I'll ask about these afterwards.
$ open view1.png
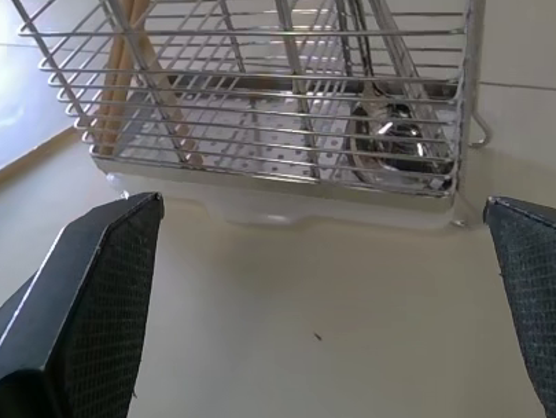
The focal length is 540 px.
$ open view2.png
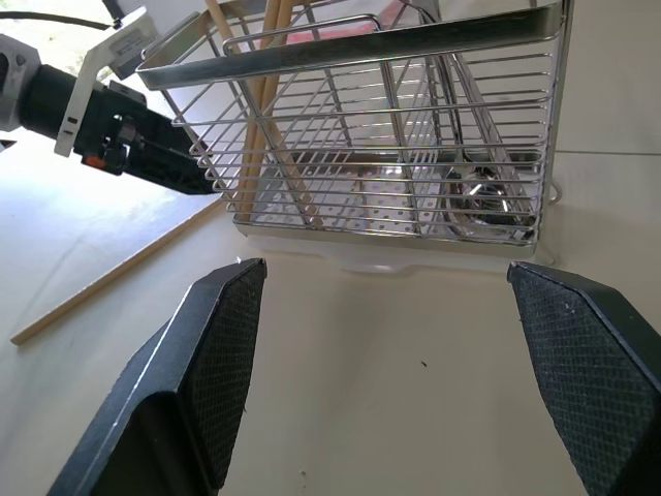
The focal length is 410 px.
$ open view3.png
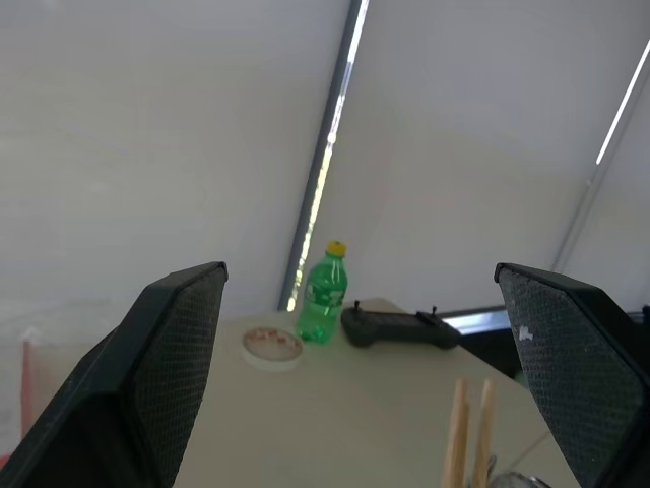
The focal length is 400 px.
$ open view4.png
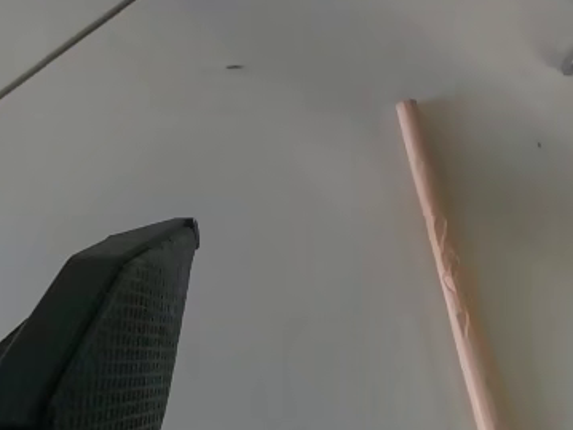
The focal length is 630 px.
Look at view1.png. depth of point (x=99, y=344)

Around 67 millimeters.

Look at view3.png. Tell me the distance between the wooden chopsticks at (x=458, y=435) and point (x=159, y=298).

Around 159 millimeters.

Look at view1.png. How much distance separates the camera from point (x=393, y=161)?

Around 262 millimeters.

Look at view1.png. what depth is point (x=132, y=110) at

Around 308 millimeters.

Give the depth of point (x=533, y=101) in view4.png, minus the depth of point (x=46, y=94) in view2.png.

-140 millimeters.

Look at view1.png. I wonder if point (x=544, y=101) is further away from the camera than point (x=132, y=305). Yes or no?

Yes.

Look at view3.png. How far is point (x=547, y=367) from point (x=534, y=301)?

Around 14 millimeters.

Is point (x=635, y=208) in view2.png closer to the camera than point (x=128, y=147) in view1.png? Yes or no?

Yes.

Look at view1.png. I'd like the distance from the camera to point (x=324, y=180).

Around 259 millimeters.

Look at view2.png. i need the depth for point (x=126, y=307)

Around 310 millimeters.

